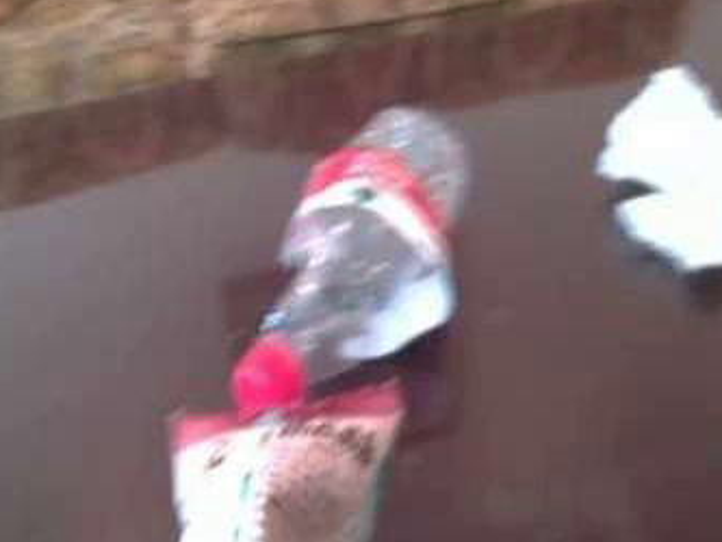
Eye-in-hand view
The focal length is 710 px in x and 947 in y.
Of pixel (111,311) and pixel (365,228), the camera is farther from pixel (111,311).
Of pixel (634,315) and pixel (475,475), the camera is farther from pixel (634,315).
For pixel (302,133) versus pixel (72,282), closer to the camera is pixel (72,282).
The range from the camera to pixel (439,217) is 41 cm.
